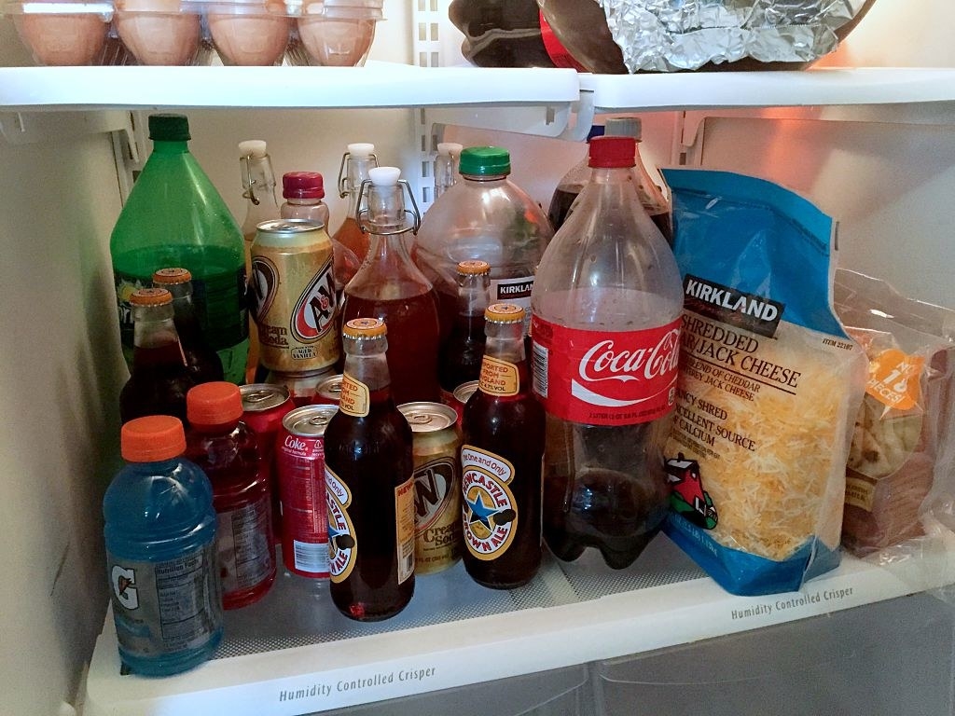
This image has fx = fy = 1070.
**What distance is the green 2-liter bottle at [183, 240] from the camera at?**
about 0.878 meters

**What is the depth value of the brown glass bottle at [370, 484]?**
about 0.744 meters

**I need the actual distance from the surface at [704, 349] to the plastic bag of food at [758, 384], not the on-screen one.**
about 0.059 meters

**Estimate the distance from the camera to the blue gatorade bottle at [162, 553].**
about 0.706 meters

